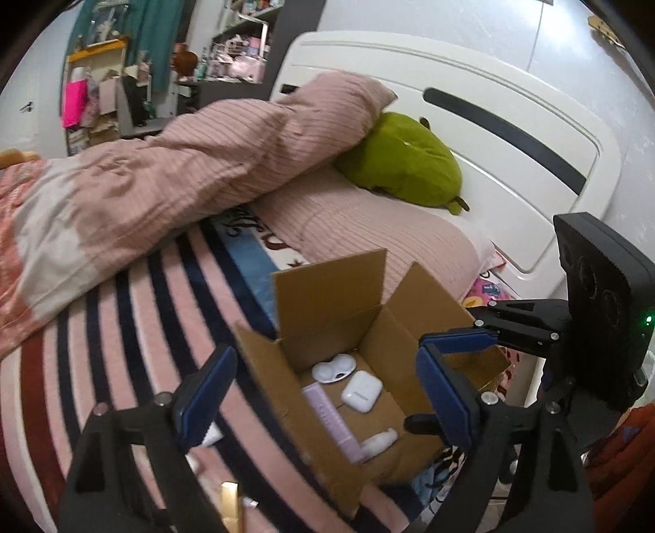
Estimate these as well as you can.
Compute the norm of the vector from the green plush cushion at column 405, row 164 to the white headboard at column 512, row 123. I need it in cm. -> 34.4 cm
Check which of the open cardboard box at column 328, row 287 and the white earbud case at column 362, row 392 is farther from the camera. -> the white earbud case
Can you tell how far the white headboard at column 512, row 123 is from the camera, in cm? -> 42.2 cm
what is distance of the small white bottle at column 379, row 443 to the camera
I need it in cm. -> 24.5 cm
Can you tell if the green plush cushion at column 405, row 164 is more than 30 cm away from the camera? Return a boolean. -> true
nearer the camera? the point at column 215, row 394 or the point at column 371, row 273 -> the point at column 215, row 394
